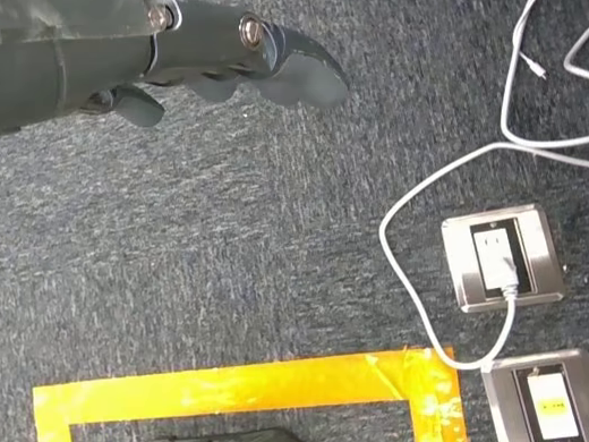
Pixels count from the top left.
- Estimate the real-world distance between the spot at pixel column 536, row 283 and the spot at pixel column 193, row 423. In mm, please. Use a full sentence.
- The straight-line distance between the spot at pixel column 536, row 283 and the spot at pixel column 193, row 423 is 462 millimeters.
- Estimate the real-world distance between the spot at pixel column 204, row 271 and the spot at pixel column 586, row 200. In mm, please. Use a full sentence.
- The straight-line distance between the spot at pixel column 204, row 271 and the spot at pixel column 586, row 200 is 471 millimeters.
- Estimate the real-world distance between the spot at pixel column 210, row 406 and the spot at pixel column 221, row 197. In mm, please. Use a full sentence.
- The straight-line distance between the spot at pixel column 210, row 406 and the spot at pixel column 221, row 197 is 284 millimeters.
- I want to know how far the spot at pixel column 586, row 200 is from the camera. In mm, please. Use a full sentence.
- In this image, the depth of the spot at pixel column 586, row 200 is roughly 612 millimeters.
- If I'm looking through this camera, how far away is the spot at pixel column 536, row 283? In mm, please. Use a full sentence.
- From the viewpoint of this photo, the spot at pixel column 536, row 283 is 605 millimeters away.
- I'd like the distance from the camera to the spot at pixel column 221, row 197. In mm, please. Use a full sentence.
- The camera is separated from the spot at pixel column 221, row 197 by 678 millimeters.
